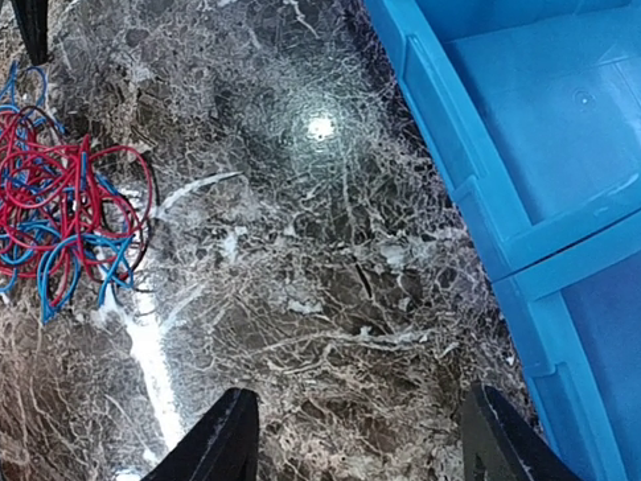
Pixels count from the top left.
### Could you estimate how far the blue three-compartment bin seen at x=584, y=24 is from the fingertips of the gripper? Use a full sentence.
The blue three-compartment bin sits 11.2 in from the gripper's fingertips.

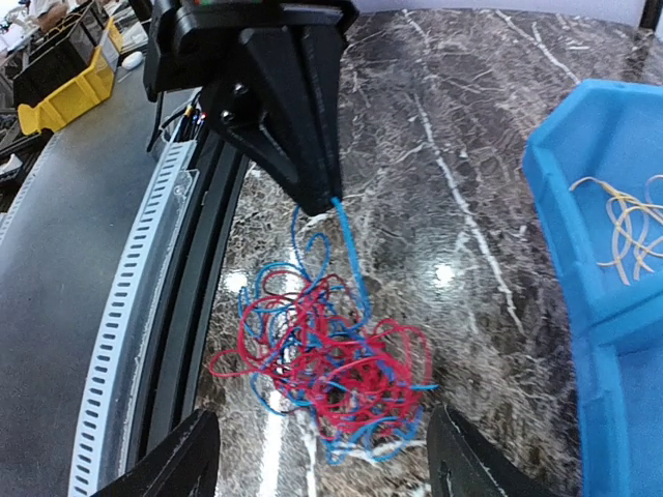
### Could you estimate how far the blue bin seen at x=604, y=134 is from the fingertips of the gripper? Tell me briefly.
The blue bin sits 11.1 in from the gripper's fingertips.

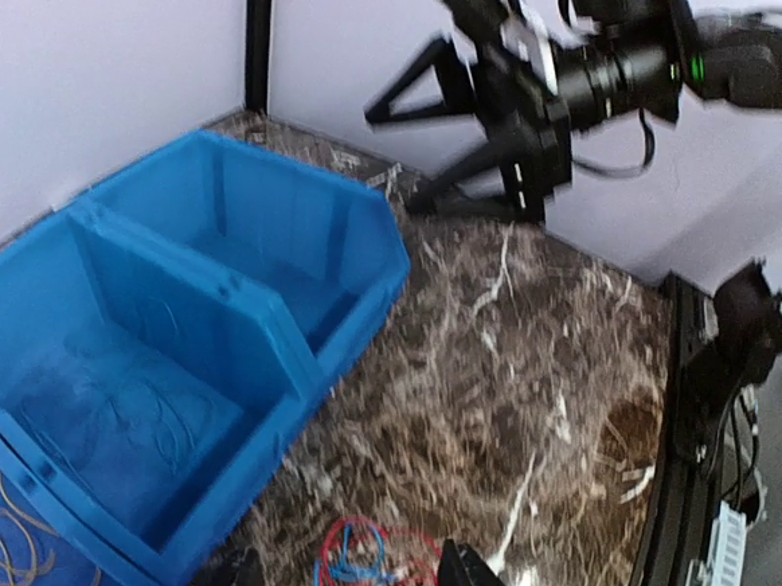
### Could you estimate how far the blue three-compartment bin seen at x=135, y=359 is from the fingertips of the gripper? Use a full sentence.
The blue three-compartment bin sits 12.4 in from the gripper's fingertips.

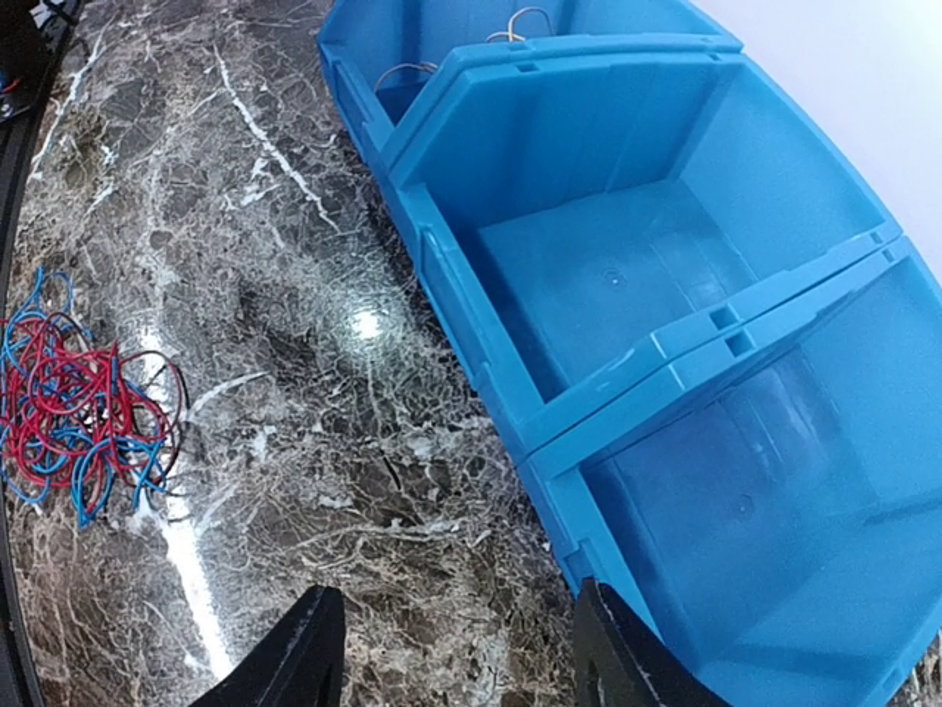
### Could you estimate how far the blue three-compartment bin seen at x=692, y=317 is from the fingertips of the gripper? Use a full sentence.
The blue three-compartment bin sits 4.6 in from the gripper's fingertips.

